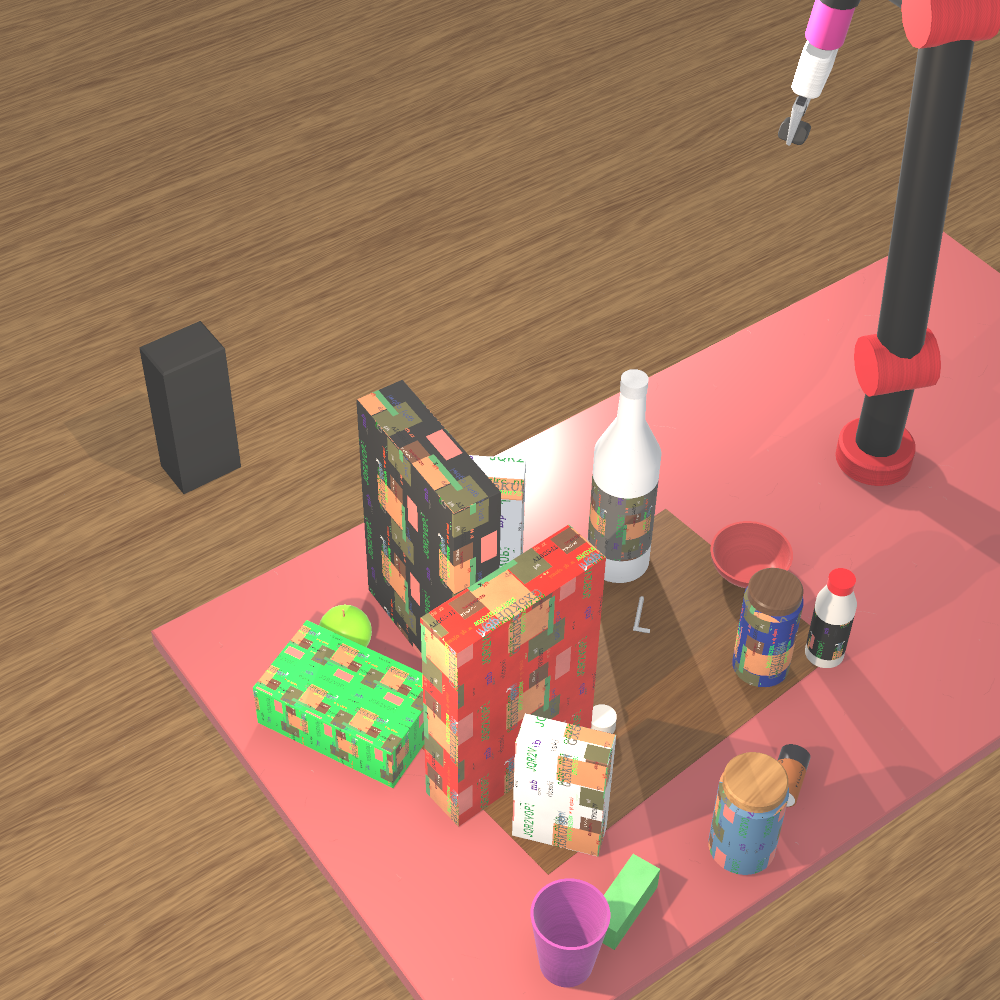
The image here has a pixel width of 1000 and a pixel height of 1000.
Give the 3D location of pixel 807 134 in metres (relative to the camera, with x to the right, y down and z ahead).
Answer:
(0.400, -0.475, 2.348)

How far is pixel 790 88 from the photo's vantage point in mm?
4335

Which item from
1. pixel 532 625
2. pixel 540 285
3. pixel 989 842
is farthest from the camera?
pixel 540 285

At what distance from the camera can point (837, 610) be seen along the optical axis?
1998 millimetres

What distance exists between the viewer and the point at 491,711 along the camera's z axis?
181.4 centimetres

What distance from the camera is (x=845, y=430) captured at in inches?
89.76

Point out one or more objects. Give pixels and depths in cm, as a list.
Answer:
- jar [748, 813]: 180.4 cm
- cup [569, 925]: 181.7 cm

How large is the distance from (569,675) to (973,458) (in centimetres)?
71.5

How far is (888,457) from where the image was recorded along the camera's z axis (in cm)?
224.9

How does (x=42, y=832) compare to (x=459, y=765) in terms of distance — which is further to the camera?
(x=42, y=832)

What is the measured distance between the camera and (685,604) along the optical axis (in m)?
2.131

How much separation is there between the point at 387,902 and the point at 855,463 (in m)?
0.820

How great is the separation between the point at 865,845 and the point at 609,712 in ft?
3.586

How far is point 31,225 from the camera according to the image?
12.976ft

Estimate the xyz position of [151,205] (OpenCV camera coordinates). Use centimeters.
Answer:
(-77.4, -65.4, 400.7)

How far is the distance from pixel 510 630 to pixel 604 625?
1.268 feet

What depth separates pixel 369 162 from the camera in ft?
13.519

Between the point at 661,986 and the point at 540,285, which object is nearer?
the point at 661,986
